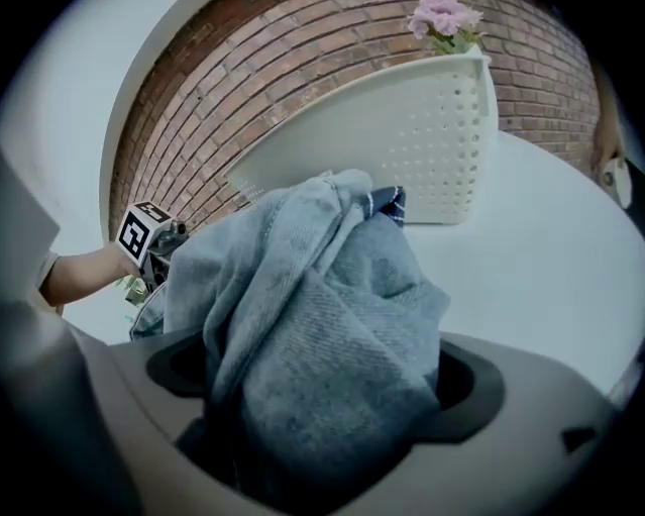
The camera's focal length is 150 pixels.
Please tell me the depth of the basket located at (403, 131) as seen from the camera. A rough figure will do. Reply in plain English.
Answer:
Around 8 centimeters.
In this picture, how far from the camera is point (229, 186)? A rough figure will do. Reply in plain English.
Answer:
Looks like 52 centimeters.
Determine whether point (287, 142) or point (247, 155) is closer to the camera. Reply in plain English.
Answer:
That's point (287, 142).
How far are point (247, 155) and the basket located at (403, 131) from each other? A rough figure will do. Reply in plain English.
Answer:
About 17 centimeters, straight-line.
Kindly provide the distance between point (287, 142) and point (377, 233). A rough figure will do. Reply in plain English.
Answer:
I get 13 centimeters.
